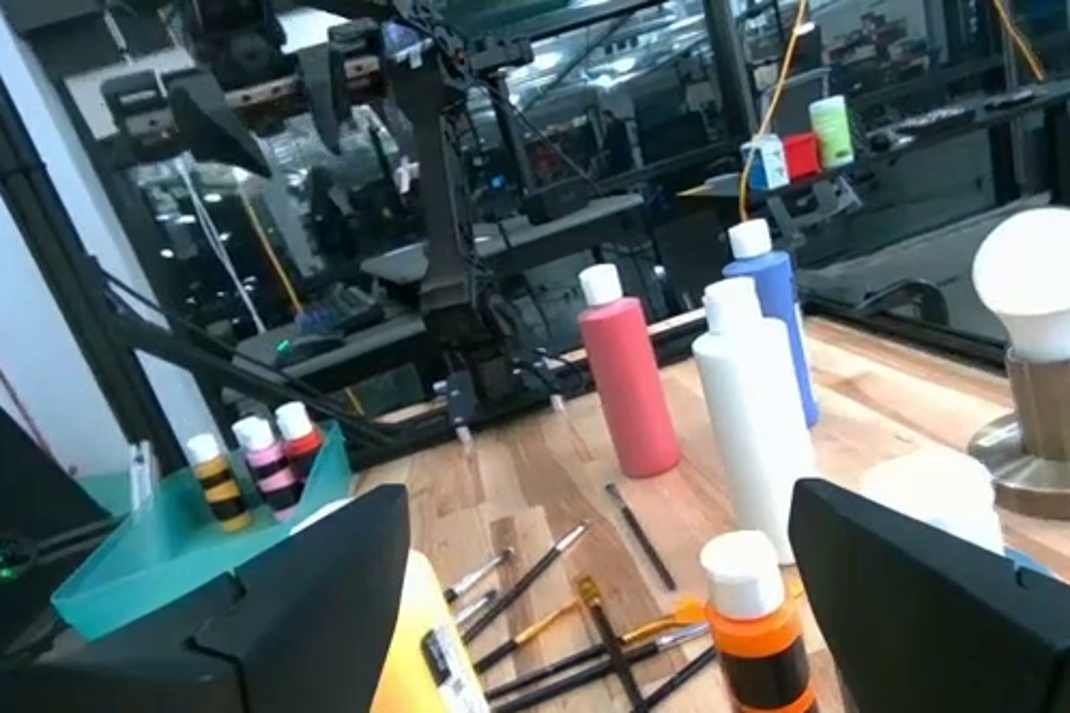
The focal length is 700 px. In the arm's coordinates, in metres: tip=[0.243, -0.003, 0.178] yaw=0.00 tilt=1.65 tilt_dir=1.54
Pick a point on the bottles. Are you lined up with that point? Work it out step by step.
Bottles: at (628, 387)
Going straight down, the gripper lands: below the image
Offset right in the image ≈ 0.015 m
Offset up in the image ≈ 0.408 m
Image right, in the arm's axes = (cos(yaw), sin(yaw)) = (cos(0.00), sin(0.00)) = (1.000, 0.000)
Image up, in the arm's axes = (-sin(yaw), cos(yaw)) = (0.000, 1.000)
Move = offset right × image right + offset up × image up = 0.015 × (1.000, 0.000) + 0.408 × (0.000, 1.000) = (0.015, 0.408) m
Goal = tip + move = (0.243, -0.003) + (0.015, 0.408) = (0.258, 0.405) m
Distance to move = √(0.015² + 0.408²) = 0.408 m
Lined up (within 0.02 m)? 0.408 ≥ 0.02, so no
